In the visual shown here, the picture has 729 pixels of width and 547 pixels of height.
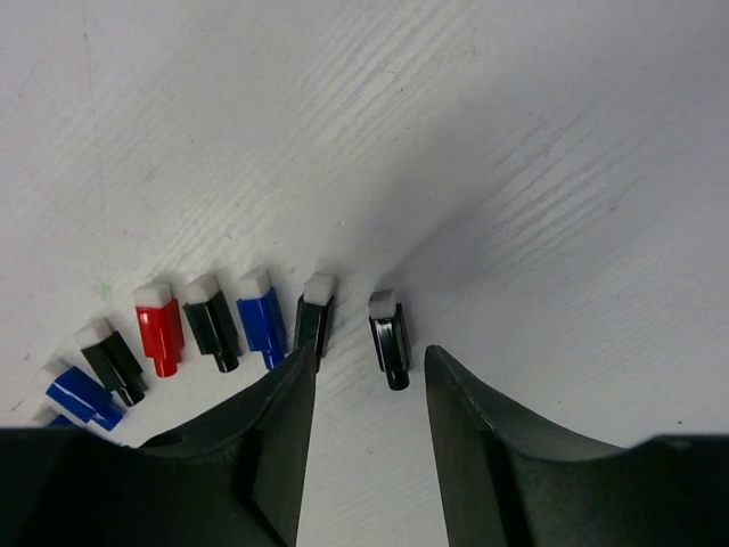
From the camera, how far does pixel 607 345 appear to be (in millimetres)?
172

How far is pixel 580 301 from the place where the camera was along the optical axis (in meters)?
0.167

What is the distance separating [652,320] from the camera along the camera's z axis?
0.166 m

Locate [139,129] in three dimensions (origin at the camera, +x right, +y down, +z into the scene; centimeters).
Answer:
(-8.8, -5.7, 16.7)

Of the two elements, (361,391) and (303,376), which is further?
(361,391)

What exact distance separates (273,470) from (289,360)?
3.8 cm

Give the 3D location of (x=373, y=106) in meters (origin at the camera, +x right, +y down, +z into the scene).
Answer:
(0.000, -0.060, 0.153)

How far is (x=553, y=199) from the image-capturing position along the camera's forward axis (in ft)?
0.513

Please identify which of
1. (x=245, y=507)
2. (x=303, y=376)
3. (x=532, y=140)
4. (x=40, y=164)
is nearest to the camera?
(x=245, y=507)

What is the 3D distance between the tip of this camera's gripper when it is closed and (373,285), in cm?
3.1

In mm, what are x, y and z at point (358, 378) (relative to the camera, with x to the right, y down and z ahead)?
(-7, 42, 192)

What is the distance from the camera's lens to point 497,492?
68 millimetres

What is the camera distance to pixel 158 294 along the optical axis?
181mm

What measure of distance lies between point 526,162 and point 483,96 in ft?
0.087

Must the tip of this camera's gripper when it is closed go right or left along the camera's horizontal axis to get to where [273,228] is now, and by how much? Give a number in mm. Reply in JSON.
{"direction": "left", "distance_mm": 37}

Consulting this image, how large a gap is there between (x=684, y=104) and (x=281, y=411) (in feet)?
0.499

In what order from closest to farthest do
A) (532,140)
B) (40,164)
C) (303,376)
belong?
(303,376) → (532,140) → (40,164)

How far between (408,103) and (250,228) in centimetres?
7.6

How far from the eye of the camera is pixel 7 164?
0.179 m

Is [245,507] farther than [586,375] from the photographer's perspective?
No

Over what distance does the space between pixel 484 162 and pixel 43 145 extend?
6.69 inches

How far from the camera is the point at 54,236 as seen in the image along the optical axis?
18.8 cm

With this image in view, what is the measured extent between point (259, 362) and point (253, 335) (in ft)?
0.078

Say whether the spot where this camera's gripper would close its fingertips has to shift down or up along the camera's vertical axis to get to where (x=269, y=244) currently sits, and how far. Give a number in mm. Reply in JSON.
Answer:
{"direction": "up", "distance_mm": 32}

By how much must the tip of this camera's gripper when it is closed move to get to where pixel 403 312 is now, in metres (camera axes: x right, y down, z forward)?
(0.013, -0.005, 0.029)

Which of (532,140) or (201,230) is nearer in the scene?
(532,140)

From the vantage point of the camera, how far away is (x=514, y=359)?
0.179m
